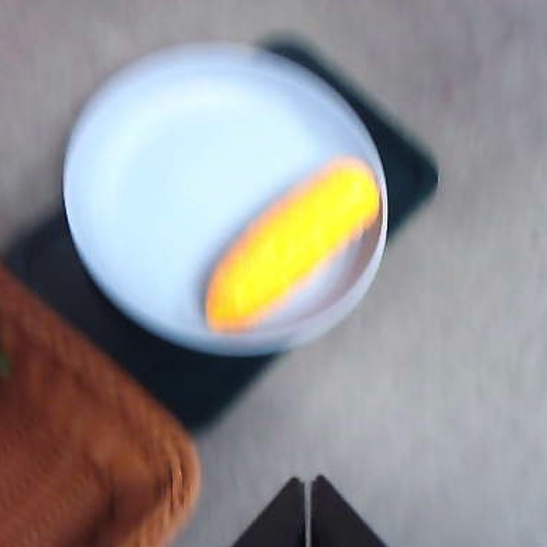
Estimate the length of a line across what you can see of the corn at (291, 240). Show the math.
Physical span ≈ 14.7 cm
Edge pixels: (206, 315), (371, 171)
Span in the image = √((371 − 206)² + (315 − 171)²) = 219 px
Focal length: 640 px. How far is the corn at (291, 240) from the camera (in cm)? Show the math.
Depth = focal length × physical span ÷ span in the image = 640 × 14.7 ÷ 219 = 43.0 cm
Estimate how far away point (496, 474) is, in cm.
41.2
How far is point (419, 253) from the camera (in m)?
0.453
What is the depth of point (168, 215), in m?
0.424
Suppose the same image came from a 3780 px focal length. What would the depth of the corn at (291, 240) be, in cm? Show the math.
Depth = focal length × physical span ÷ span in the image = 3780 × 14.7 ÷ 219 = 253.7 cm
